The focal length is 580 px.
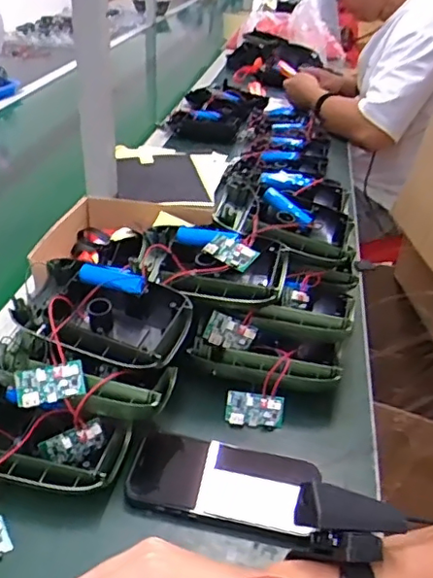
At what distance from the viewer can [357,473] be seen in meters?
0.518

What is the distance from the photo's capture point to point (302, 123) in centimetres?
124.4

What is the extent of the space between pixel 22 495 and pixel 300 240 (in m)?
0.377

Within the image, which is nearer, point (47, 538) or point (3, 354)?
point (47, 538)

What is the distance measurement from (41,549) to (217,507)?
0.157 metres

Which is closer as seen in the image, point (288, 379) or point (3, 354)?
point (3, 354)

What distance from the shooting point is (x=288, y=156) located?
1083mm

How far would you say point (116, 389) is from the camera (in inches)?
19.08

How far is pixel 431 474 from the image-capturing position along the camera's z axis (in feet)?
2.833

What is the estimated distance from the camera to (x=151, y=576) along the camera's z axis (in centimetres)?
31.9

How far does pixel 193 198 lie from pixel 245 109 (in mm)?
506

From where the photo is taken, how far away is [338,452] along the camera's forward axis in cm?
53.9

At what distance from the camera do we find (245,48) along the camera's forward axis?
1.817 metres

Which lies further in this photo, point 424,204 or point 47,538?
point 424,204

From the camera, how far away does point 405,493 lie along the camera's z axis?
88.3cm

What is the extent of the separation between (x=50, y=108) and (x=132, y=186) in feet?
2.390

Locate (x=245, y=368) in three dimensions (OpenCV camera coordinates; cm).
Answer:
(2.8, 7.9, 57.2)

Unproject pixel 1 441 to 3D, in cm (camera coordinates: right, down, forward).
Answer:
(-18.6, 13.2, 48.9)

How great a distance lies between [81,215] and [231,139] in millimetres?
527

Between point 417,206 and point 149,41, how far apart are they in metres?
1.864

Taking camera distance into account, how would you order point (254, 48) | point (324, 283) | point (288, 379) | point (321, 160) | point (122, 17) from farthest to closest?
point (122, 17) → point (254, 48) → point (321, 160) → point (324, 283) → point (288, 379)

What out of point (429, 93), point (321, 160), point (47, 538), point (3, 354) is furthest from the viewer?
point (429, 93)

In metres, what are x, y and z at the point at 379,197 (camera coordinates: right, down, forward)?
(0.405, -0.227, 1.455)
